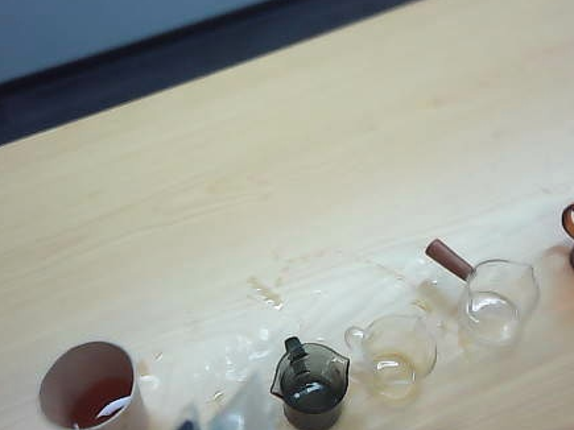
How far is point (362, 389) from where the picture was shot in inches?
21.37

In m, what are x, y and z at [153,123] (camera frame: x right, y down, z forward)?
(-0.172, -0.119, 0.765)

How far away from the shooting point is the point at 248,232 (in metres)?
0.653

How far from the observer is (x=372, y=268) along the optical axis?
62.0 centimetres

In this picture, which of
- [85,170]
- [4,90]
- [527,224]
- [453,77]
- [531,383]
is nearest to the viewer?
[531,383]

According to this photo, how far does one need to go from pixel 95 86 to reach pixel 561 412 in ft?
5.859

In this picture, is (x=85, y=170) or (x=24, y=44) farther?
(x=24, y=44)

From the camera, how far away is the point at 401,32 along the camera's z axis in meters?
0.854

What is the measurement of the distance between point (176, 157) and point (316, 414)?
37.4 centimetres

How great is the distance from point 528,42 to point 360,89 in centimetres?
24.1

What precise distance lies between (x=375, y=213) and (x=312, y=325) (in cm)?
15.3

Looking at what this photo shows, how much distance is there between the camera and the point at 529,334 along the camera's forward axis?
0.571 meters

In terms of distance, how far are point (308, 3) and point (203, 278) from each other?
1.803 meters

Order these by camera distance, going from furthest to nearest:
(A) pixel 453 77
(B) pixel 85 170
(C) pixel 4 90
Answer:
(C) pixel 4 90, (A) pixel 453 77, (B) pixel 85 170

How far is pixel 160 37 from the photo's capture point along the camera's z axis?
1.985 m

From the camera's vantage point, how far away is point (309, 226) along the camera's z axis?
65.5cm

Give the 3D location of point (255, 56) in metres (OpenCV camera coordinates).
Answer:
(-0.108, -0.543, 2.032)

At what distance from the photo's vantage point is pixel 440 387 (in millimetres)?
542

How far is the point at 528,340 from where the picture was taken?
0.566m

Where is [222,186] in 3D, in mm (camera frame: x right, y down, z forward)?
(-76, -33, 695)

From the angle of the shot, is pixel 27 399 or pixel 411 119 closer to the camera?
pixel 27 399

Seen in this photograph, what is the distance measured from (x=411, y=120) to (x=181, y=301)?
360mm

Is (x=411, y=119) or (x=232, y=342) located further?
(x=411, y=119)
